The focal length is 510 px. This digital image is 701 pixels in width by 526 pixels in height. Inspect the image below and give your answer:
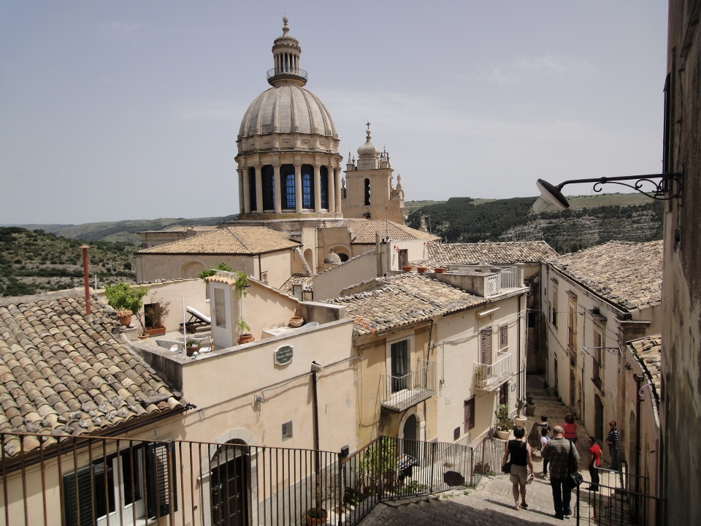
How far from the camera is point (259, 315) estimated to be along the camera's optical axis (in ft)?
36.1

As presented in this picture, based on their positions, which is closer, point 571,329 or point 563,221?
point 571,329

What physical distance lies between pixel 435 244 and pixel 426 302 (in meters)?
16.9

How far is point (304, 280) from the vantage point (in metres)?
27.4

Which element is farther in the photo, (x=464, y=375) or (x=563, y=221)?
(x=563, y=221)

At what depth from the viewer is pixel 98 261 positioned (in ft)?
148

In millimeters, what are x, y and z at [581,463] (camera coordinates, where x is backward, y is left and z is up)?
(-13953, -6296, -5461)

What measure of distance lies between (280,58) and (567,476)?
36.2 meters

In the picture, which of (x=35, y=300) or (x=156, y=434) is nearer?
(x=156, y=434)

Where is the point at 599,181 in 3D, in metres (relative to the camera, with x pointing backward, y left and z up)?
(-5.12, -2.50, 0.81)

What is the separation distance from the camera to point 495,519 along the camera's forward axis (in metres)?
7.62

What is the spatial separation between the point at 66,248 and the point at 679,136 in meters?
49.4

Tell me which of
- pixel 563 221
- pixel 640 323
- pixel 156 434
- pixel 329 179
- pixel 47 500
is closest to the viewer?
pixel 47 500

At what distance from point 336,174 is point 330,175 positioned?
0.85 m

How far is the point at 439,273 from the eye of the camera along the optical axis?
16.6m

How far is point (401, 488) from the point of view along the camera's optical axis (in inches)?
386

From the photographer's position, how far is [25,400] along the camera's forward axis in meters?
6.39

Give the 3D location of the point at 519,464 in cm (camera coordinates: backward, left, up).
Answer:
(-832, -275, -328)

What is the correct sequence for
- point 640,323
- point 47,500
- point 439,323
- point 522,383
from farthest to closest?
point 522,383 > point 439,323 > point 640,323 > point 47,500

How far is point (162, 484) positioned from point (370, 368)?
5.41 meters

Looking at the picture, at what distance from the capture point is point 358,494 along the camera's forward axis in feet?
27.9

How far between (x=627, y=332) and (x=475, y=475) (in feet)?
15.4

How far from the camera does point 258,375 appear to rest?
8.93 meters
